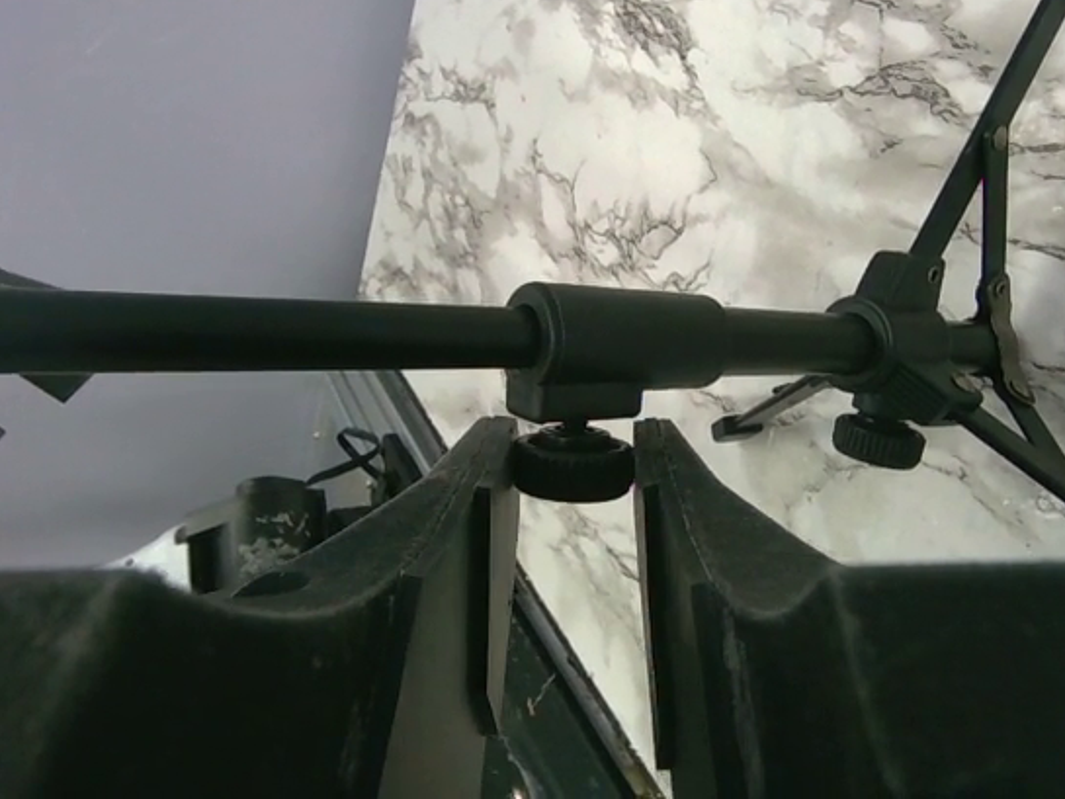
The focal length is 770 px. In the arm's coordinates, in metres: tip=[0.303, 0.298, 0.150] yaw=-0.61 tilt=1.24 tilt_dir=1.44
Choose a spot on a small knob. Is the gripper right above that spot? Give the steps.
Small knob: pixel (882, 442)
Going straight down, the gripper lands at: (837, 430)
Error right in the image ≈ 0.013 m
Error up in the image ≈ -0.003 m
Image right, in the arm's axes = (cos(yaw), sin(yaw)) = (cos(-0.61), sin(-0.61)) = (0.820, -0.573)
Image up, in the arm's axes = (-sin(yaw), cos(yaw)) = (0.573, 0.820)
Move = error right × image right + error up × image up = 0.013 × (0.820, -0.573) + (-0.003) × (0.573, 0.820) = (0.009, -0.010) m
New position = tip + move = (0.303, 0.298) + (0.009, -0.010) = (0.312, 0.288) m
Length of the move = √(0.009² + (-0.010)²) = 0.013 m
Lined up (within 0.02 m)? 0.013 < 0.02, so yes
